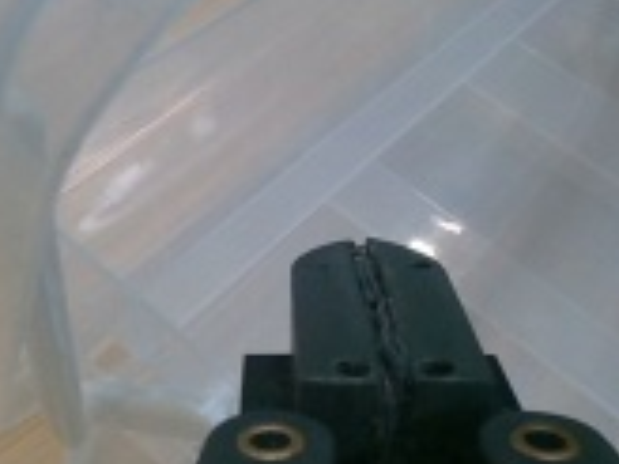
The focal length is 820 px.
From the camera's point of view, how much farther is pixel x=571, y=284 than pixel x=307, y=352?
0.321 metres
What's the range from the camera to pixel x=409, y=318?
0.092 metres
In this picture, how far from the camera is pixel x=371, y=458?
0.081 metres
